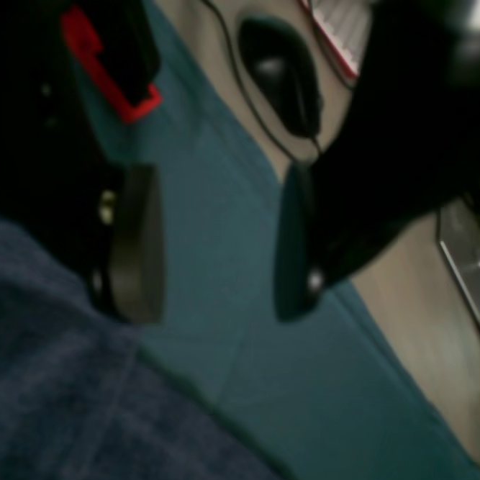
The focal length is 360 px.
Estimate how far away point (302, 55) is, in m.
0.296
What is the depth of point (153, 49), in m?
0.188
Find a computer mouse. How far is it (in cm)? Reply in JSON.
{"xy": [282, 72], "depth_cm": 29.2}
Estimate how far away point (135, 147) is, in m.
0.194
